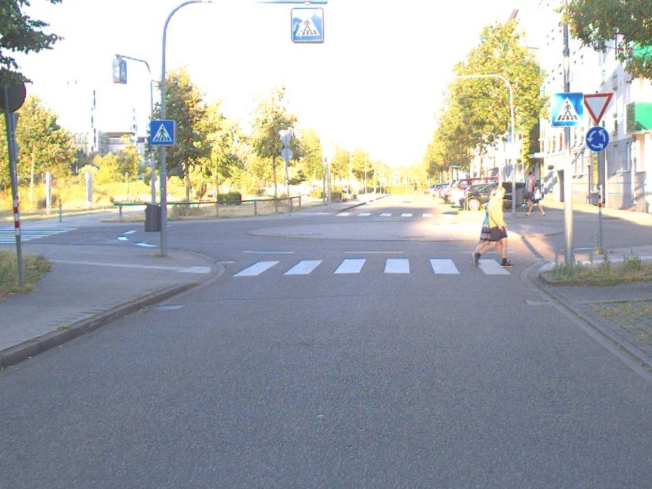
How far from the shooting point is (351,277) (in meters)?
20.1

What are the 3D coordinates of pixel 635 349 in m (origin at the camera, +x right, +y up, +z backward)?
(3.07, -1.00, -10.37)

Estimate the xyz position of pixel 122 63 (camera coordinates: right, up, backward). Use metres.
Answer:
(-7.28, 6.22, -39.05)

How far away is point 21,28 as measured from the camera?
1452 centimetres

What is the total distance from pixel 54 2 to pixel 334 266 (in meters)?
10.0

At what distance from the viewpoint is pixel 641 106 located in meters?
46.2

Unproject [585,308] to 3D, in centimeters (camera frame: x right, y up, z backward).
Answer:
(349, -83, -1417)

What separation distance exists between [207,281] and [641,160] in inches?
1301

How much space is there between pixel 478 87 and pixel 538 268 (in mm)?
31256

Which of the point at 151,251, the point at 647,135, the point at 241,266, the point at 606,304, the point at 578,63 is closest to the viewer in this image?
the point at 606,304

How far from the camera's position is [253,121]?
57951 millimetres

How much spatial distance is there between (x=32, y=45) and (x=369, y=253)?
13.3 m

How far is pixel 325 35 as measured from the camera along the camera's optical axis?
86.5 feet

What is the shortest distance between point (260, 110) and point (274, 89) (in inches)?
62.5

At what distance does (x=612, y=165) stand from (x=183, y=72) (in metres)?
22.3

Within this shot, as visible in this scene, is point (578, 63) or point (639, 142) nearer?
point (639, 142)

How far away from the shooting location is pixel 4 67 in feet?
47.5

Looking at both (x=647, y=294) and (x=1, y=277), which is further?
(x=1, y=277)

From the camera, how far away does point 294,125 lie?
58048 millimetres

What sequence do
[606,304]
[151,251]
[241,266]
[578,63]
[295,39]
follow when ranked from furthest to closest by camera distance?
[578,63] → [151,251] → [295,39] → [241,266] → [606,304]

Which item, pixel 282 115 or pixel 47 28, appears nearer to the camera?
pixel 47 28

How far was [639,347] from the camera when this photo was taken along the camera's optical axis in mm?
10528

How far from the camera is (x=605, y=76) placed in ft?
182
